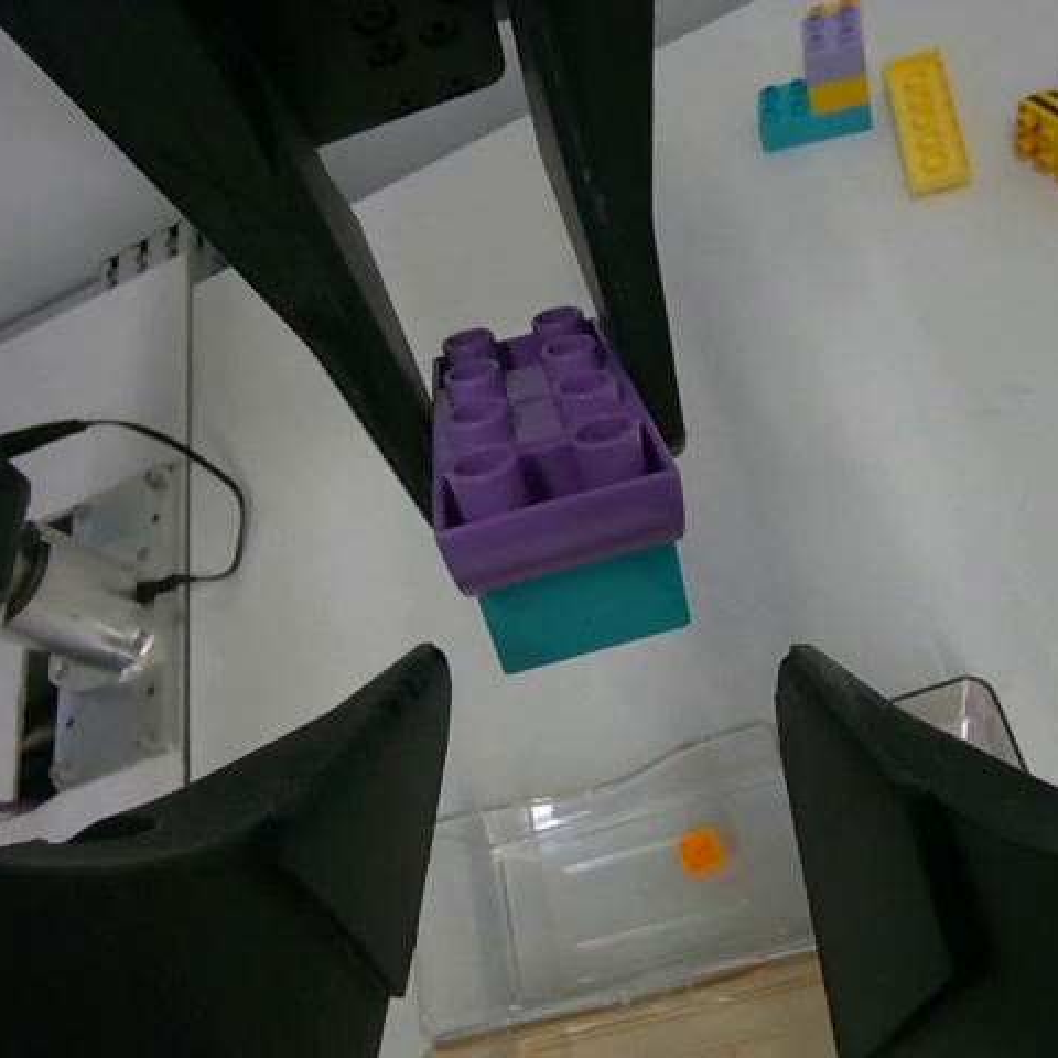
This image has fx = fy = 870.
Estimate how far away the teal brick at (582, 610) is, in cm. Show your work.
True size ≈ 2.9 cm
Opposite edges: (492, 635), (683, 583)
Size in pixels = sqrt((683 - 492)^2 + (635 - 583)^2) = 198 px
Distance from the camera = focal length * true size / size in pixels = 870 * 2.9 / 198 = 12.7 cm
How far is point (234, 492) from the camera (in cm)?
55.3
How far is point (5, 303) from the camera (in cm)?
73.7
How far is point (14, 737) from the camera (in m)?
0.53
